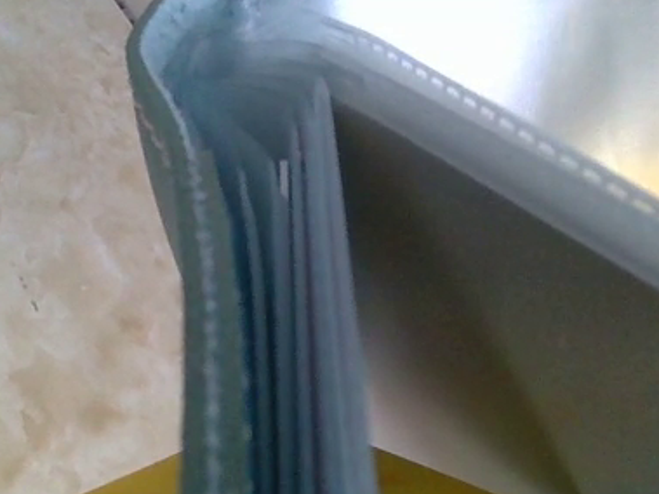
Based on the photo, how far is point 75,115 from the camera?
46.8cm

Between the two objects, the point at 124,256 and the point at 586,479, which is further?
the point at 124,256

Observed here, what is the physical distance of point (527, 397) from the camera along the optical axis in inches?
2.90

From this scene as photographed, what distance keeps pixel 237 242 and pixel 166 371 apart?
1.208ft

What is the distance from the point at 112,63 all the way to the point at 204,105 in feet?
1.74

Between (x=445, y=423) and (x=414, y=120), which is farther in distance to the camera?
(x=445, y=423)

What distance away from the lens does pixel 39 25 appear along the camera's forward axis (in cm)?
48.9

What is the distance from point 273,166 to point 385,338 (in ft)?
0.09

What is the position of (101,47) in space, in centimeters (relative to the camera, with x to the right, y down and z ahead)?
(-18.8, -16.5, 54.9)

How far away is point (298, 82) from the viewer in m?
0.07

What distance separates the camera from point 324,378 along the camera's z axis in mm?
53

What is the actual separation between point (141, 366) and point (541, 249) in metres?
0.36

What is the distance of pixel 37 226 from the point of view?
38.0cm

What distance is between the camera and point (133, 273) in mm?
432

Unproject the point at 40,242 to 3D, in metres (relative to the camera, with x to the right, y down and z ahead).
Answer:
(-0.163, -0.002, 0.376)

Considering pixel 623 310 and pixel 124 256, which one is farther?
pixel 124 256

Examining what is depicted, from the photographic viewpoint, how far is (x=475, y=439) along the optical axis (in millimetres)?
82

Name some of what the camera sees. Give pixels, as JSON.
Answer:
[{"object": "clear inner sleeves", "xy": [527, 26]}]
